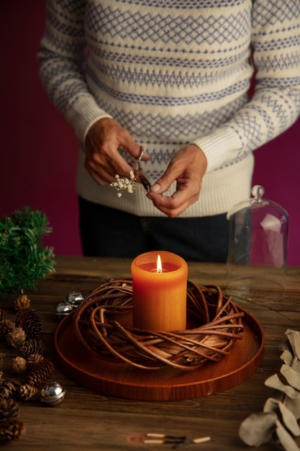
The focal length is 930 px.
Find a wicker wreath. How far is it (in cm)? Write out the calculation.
Position in the image: (151, 342)
Endpoints: (73, 323), (242, 331)
Size in the image = √((242 − 73)² + (331 − 323)²) = 169 px
Real size ≈ 23.7 cm
Distance from the camera = focal length × real size / size in the image = 930 × 23.7 / 169 = 130.4 cm
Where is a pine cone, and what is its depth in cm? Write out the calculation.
Position in the image: (29, 322)
Endpoints: (21, 309), (38, 337)
Size in the image = √((38 − 21)² + (337 − 309)²) = 33 px
Real size ≈ 5.1 cm
Distance from the camera = focal length × real size / size in the image = 930 × 5.1 / 33 = 143.7 cm
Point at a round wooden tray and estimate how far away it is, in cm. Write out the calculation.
Position in the image: (164, 376)
Endpoints: (62, 369), (260, 363)
Size in the image = √((260 − 62)² + (369 − 363)²) = 198 px
Real size ≈ 27.8 cm
Distance from the camera = focal length × real size / size in the image = 930 × 27.8 / 198 = 130.6 cm
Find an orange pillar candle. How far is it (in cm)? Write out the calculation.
Position in the image: (159, 292)
Endpoints: (158, 251), (160, 330)
Size in the image = √((160 − 158)² + (330 − 251)²) = 79 px
Real size ≈ 11.3 cm
Distance from the camera = focal length × real size / size in the image = 930 × 11.3 / 79 = 133.0 cm
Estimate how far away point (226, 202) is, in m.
1.92
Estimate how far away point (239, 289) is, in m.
1.63
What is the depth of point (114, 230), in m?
1.95
